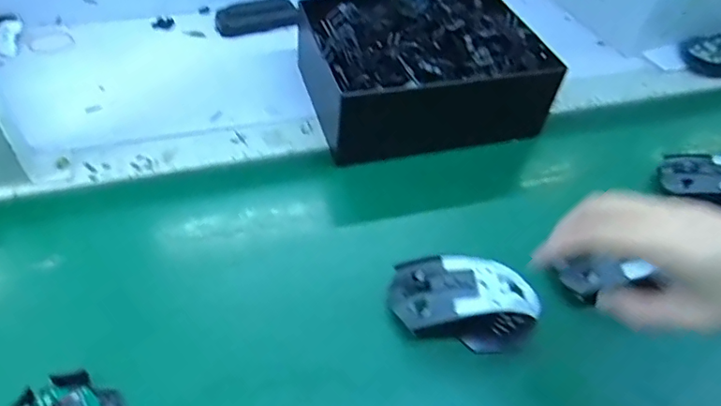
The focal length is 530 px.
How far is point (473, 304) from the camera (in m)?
0.389
